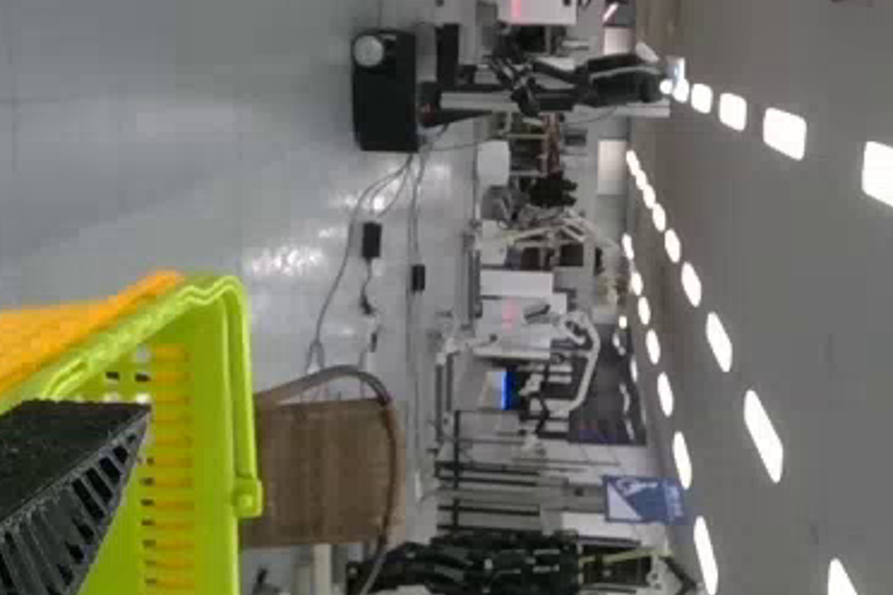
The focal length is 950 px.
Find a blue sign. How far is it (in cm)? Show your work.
Pixel: (634, 497)
Edge pixels: (605, 498), (684, 502)
Size in pixels = sqrt((684 - 605)^2 + (502 - 498)^2) = 79 px
True size ≈ 59.2 cm
Distance = focal length * true size / size in pixels = 950 * 59.2 / 79 = 711.9 cm
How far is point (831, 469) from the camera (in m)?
5.558
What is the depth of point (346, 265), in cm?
458.8
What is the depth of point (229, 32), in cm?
299.1
